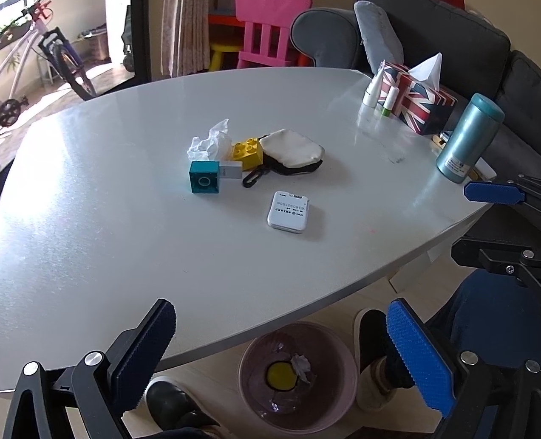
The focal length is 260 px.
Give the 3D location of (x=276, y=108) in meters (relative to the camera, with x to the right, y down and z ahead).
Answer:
(0.010, -0.194, 0.430)

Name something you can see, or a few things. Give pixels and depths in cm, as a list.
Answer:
- white table (130, 241): 23.8 cm
- white pouch (291, 152): 32.6 cm
- white card case (289, 212): 27.3 cm
- yellow brick (247, 153): 29.8 cm
- teal brick (205, 177): 27.2 cm
- flag-print tissue box (417, 99): 42.8 cm

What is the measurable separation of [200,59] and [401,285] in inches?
58.36

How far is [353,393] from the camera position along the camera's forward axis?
0.361 metres

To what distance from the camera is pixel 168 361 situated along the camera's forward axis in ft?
0.587

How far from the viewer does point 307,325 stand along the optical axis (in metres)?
0.446

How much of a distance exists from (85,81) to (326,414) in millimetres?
2088

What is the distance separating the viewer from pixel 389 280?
0.765 m

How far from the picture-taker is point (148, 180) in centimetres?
29.2

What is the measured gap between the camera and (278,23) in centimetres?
94.7

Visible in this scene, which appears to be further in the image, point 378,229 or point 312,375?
point 312,375

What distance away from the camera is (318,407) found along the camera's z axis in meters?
0.426

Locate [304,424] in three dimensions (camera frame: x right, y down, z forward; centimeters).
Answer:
(5.8, 37.8, 37.1)

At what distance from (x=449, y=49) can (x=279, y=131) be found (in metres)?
1.116

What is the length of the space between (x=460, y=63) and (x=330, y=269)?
1260 millimetres

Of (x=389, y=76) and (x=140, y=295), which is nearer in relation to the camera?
(x=140, y=295)

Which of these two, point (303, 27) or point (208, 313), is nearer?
point (208, 313)

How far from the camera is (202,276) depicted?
0.226 meters
